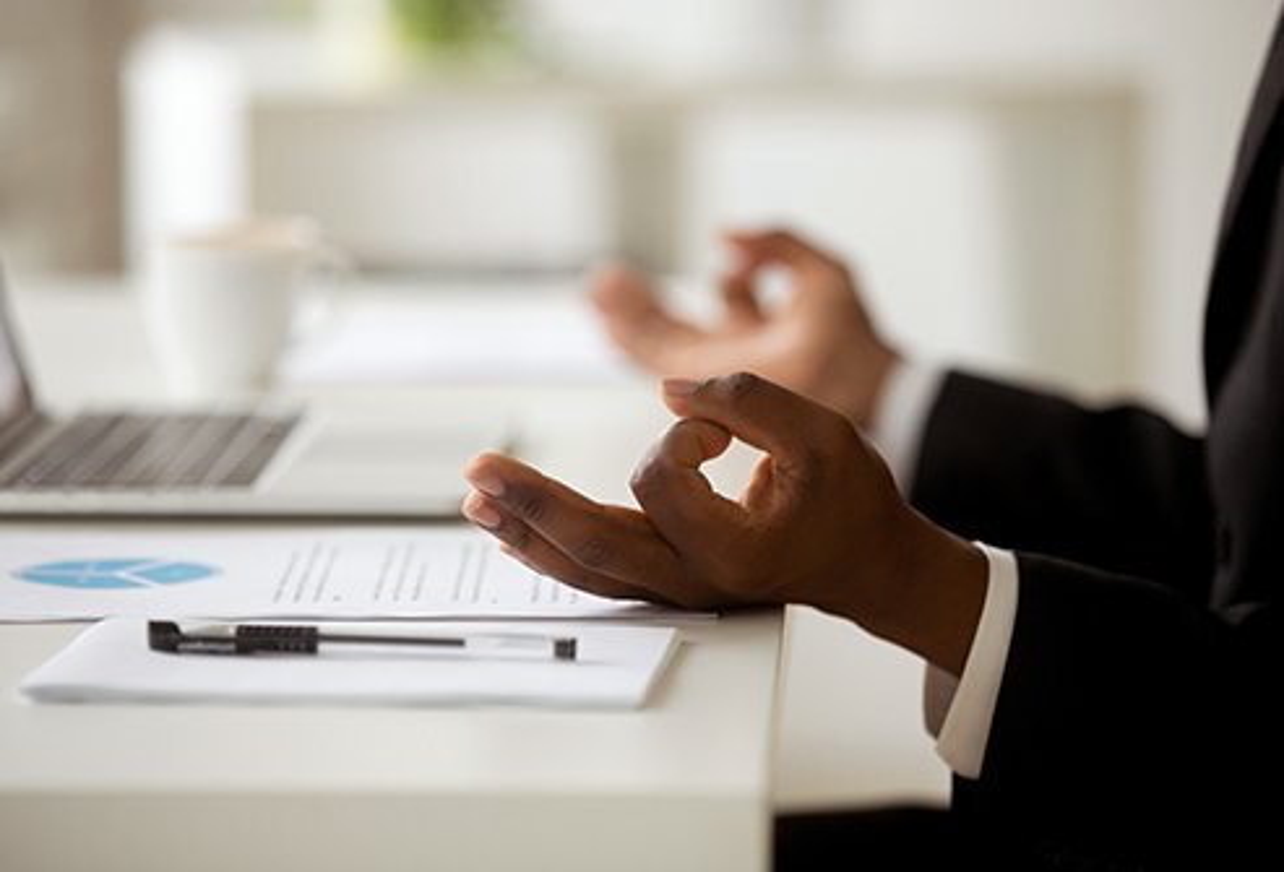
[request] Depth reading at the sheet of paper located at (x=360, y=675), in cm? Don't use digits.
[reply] One hundred twenty-three centimetres.
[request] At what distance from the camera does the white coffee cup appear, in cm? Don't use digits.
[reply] One hundred eighty-nine centimetres.
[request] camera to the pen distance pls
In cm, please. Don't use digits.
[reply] One hundred twenty-six centimetres.
